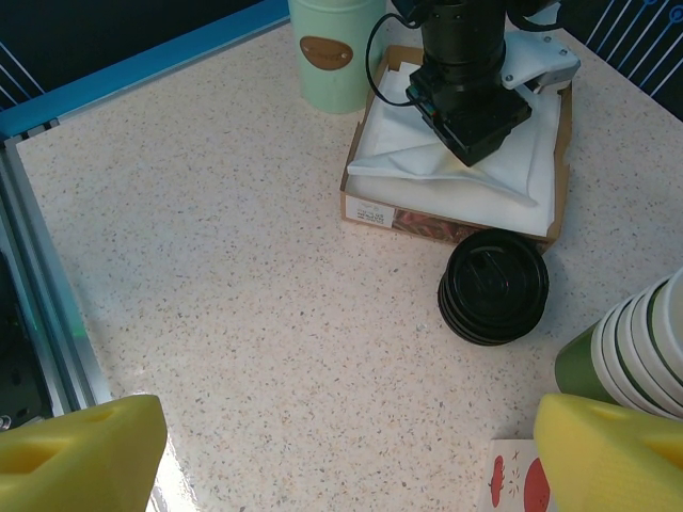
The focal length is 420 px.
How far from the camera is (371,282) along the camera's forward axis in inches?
16.80

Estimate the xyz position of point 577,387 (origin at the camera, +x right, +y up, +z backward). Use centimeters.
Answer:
(18.6, -10.1, -32.8)

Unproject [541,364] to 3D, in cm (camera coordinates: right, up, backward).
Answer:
(18.6, -9.7, -38.9)

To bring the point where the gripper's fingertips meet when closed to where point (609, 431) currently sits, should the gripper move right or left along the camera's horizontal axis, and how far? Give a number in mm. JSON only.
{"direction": "right", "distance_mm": 44}

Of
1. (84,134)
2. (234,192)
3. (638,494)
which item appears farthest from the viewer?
(84,134)

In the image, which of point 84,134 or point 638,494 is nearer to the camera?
point 638,494

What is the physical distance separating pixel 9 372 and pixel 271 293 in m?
0.26

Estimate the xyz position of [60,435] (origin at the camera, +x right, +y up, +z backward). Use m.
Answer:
(-0.049, -0.031, -0.072)

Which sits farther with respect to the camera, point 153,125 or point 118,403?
point 153,125

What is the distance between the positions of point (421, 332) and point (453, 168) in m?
0.17

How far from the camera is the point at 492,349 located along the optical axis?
0.40m

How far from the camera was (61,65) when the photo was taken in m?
0.55

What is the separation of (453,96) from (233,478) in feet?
1.20

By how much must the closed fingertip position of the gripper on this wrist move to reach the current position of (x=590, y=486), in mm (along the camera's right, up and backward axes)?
(43, -6, 19)

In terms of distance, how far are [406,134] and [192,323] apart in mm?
307

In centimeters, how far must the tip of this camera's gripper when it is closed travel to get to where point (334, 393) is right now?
30.3

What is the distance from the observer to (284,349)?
401 millimetres

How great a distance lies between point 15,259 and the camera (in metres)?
0.45

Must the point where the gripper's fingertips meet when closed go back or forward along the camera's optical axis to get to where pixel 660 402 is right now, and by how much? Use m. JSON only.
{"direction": "forward", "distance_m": 0.156}

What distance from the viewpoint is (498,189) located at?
1.422 feet

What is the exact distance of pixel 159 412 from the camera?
93 millimetres

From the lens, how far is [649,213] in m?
0.45

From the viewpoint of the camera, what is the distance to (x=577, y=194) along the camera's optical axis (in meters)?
0.46

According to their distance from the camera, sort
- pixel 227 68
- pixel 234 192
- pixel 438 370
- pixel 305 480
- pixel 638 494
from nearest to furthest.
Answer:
pixel 638 494 < pixel 305 480 < pixel 438 370 < pixel 234 192 < pixel 227 68

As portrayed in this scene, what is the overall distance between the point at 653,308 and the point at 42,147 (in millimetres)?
636

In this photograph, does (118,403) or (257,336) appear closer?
(118,403)

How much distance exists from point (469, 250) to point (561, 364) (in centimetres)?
12.5
